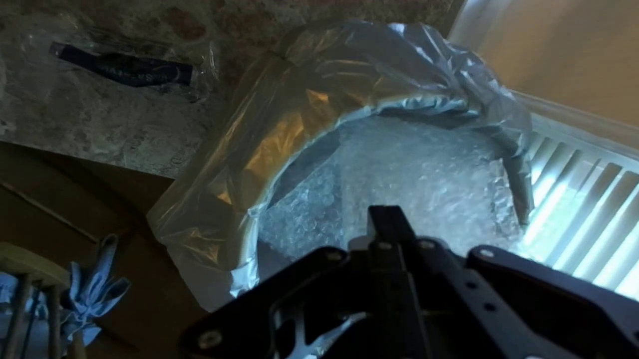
Determine whether the spot at (x=219, y=89) is positioned at a distance of less than 0.3 metres from the camera. Reply YES or NO.

NO

Checking: how far is the spot at (x=185, y=57) from my camera right now? A rough figure will do.

Looks like 0.39 metres.

The spot at (x=150, y=164) is how far from the camera? A rough figure will do.

That's 0.45 metres.

Please report the distance between the lens and the spot at (x=601, y=194). A rough figure will do.

0.39 metres.

